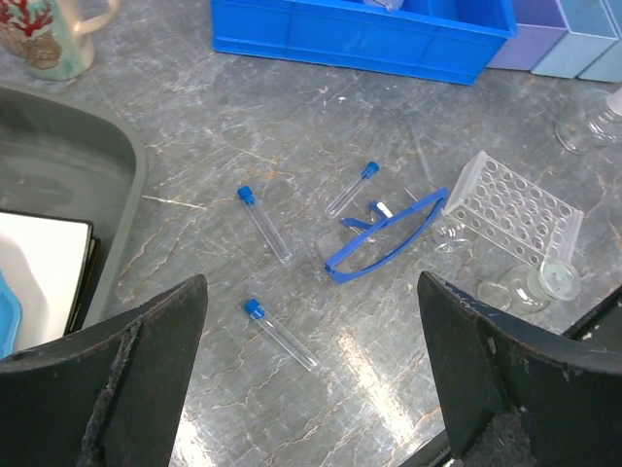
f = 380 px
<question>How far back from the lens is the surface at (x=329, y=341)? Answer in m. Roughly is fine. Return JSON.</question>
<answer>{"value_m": 0.35}</answer>
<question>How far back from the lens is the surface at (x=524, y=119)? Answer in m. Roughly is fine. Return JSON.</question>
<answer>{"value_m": 0.50}</answer>
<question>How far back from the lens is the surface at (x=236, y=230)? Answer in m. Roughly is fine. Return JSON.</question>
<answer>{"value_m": 0.37}</answer>
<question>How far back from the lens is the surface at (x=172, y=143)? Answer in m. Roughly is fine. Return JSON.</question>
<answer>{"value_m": 0.39}</answer>
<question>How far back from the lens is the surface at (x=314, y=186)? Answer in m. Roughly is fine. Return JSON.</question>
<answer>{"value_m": 0.41}</answer>
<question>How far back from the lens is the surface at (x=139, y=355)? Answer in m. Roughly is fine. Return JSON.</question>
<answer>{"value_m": 0.09}</answer>
